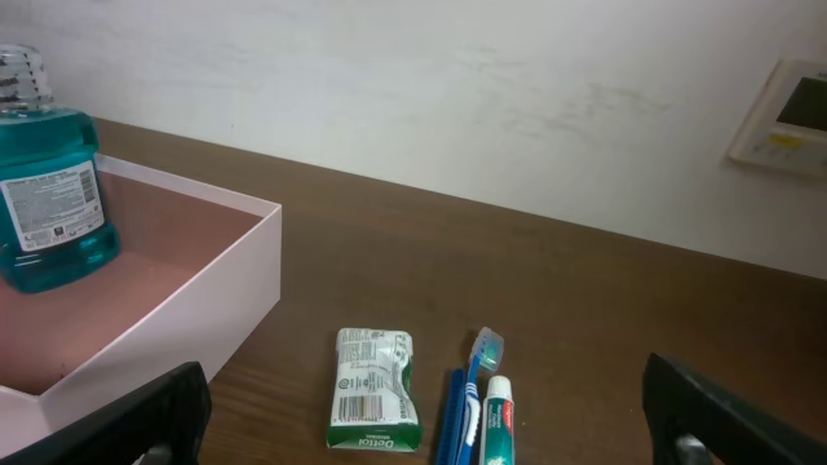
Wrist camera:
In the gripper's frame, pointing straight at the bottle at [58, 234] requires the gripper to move down.
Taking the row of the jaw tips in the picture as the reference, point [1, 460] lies below it.
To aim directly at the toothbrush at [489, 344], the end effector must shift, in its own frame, down.
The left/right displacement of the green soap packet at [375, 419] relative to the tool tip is 2.1 cm left.
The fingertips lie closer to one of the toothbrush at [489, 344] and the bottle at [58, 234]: the toothbrush.
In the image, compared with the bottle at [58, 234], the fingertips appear lower.
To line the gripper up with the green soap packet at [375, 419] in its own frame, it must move 12.9 cm down.
